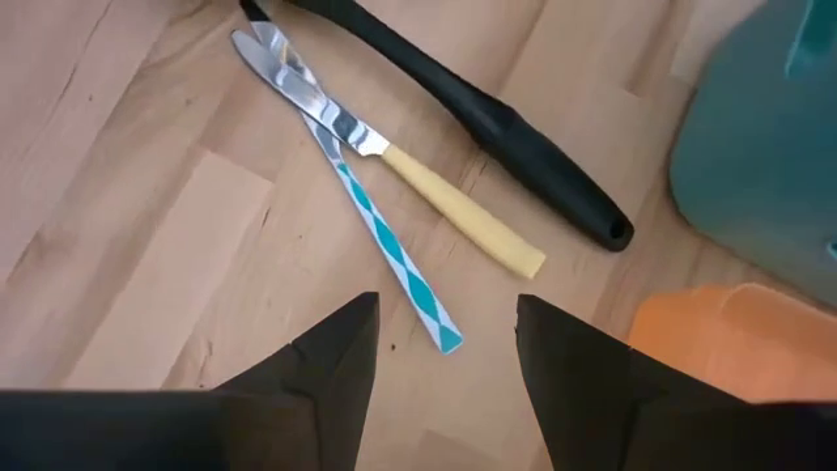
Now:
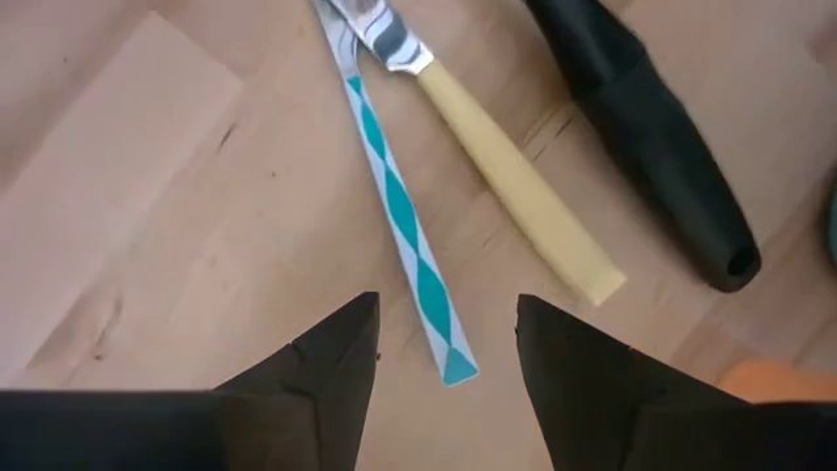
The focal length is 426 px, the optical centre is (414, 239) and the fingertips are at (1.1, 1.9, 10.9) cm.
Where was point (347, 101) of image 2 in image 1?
[340, 180]
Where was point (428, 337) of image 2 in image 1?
[424, 323]
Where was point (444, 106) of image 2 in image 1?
[402, 171]
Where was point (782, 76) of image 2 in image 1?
[613, 106]
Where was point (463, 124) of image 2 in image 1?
[417, 180]
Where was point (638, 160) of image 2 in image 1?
[534, 180]
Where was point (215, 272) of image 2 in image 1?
[271, 311]
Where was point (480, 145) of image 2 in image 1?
[431, 191]
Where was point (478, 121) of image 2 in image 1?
[425, 175]
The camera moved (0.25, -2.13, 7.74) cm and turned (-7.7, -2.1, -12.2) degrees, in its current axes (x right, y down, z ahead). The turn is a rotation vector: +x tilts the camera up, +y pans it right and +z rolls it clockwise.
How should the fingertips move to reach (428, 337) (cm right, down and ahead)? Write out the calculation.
Same point in image 1: (424, 323)
Lens distortion: small
Corrected for the turn = (424, 323) rotated by (7.7, 2.1, 12.2) degrees = (428, 267)
Parallax in y = 267 - 337 = -70 px
Pixels from centre = 267 - 239 = 28 px
Depth = (focal length * move down - pixels from centre * move ahead) / parallax = (426 * (-2.13) - 28 * 7.74) / (-70) = (-907.38 - 216.72) / (-70) = -1124.1 / (-70) = 16.1 cm
Right of the camera = (x - centre x) * depth / focal length = (428 - 414) * 16.1 / 426 = 0.5 cm
Down from the camera = (y - centre y) * depth / focal length = (337 - 239) * 16.1 / 426 = 3.7 cm
Offset = (right, down, depth) - fingertips = (0.5, 3.7, 16.1) - (1.1, 1.9, 10.9) = (-0.6, 1.8, 5.2) cm
Between the fingers? no
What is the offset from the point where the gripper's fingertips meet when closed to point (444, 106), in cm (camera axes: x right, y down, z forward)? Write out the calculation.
Same point in image 1: (402, 171)
Lens distortion: small
Corrected for the turn = (402, 171) rotated by (7.7, 2.1, 12.2) degrees = (439, 112)
Parallax in y = 112 - 106 = 6 px, too small to triangulate
Depth ≈ 15.4 cm
Right of the camera = (x - centre x) * depth / focal length = (444 - 414) * 15.4 / 426 = 1.1 cm
Down from the camera = (y - centre y) * depth / focal length = (106 - 239) * 15.4 / 426 = -4.8 cm
Offset = (right, down, depth) - fingertips = (1.1, -4.8, 15.4) - (1.1, 1.9, 10.9) = (0.0, -6.7, 4.5) cm
Between the fingers? no
